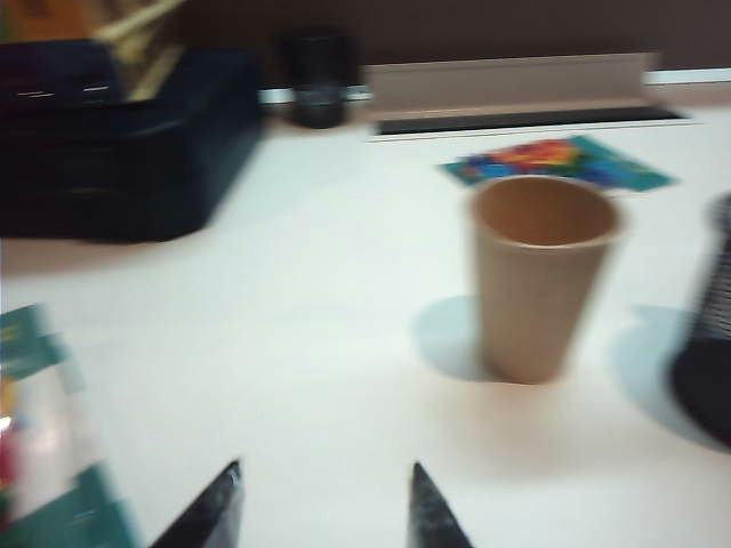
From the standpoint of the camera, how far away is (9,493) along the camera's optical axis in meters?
0.199

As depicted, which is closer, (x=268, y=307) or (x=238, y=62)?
(x=268, y=307)

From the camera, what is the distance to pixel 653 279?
1.168ft

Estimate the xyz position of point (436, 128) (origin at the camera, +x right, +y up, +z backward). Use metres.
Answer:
(0.072, 0.172, -0.607)

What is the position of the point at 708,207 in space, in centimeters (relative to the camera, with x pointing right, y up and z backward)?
(28.0, 5.7, -43.7)

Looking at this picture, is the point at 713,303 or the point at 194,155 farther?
the point at 194,155

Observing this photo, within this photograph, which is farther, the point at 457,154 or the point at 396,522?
the point at 457,154

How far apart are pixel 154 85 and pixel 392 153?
0.764 feet

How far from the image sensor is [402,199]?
1.516 ft

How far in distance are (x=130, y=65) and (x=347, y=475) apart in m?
0.344

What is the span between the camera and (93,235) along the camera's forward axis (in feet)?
1.342

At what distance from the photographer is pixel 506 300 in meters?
0.246

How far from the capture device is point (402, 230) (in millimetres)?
418

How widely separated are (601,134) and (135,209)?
48.2 centimetres

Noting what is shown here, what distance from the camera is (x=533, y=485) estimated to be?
0.232 meters

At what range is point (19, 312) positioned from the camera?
11.15 inches

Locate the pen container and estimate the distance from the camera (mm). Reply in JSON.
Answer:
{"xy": [709, 341], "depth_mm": 244}

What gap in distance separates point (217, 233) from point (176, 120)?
0.296 ft

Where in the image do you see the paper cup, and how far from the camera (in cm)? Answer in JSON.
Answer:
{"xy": [539, 274], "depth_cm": 23.0}
